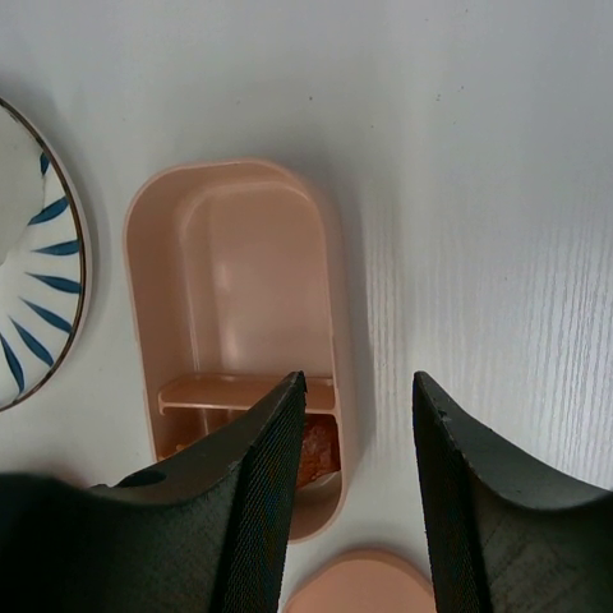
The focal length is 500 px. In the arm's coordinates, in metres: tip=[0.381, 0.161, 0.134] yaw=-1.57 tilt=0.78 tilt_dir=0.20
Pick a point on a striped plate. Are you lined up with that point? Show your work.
Striped plate: pixel (23, 307)
Going straight down, the gripper lands at: (400, 324)
Offset right in the image ≈ -0.225 m
Offset up in the image ≈ 0.003 m
Image right, in the arm's axes = (cos(yaw), sin(yaw)) = (cos(-1.57), sin(-1.57)) = (0.001, -1.000)
Image up, in the arm's axes = (-sin(yaw), cos(yaw)) = (1.000, 0.001)
Move = offset right * image right + offset up * image up = -0.225 * (0.001, -1.000) + 0.003 * (1.000, 0.001) = (0.003, 0.225) m
New position = tip + move = (0.381, 0.161) + (0.003, 0.225) = (0.384, 0.386) m
Distance to move = sqrt(0.003^2 + 0.225^2) = 0.225 m
Lined up (within 0.02 m)? 0.225 >= 0.02, so no
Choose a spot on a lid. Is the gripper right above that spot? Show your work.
Lid: pixel (363, 581)
Going straight down, the gripper lands at: (400, 324)
Offset right in the image ≈ -0.018 m
Offset up in the image ≈ -0.149 m
Image right, in the arm's axes = (cos(yaw), sin(yaw)) = (cos(-1.57), sin(-1.57)) = (0.001, -1.000)
Image up, in the arm's axes = (-sin(yaw), cos(yaw)) = (1.000, 0.001)
Move = offset right * image right + offset up * image up = -0.018 * (0.001, -1.000) + (-0.149) * (1.000, 0.001) = (-0.149, 0.018) m
New position = tip + move = (0.381, 0.161) + (-0.149, 0.018) = (0.232, 0.179) m
Distance to move = sqrt((-0.149)^2 + 0.018^2) = 0.150 m
Lined up (within 0.02 m)? 0.150 >= 0.02, so no
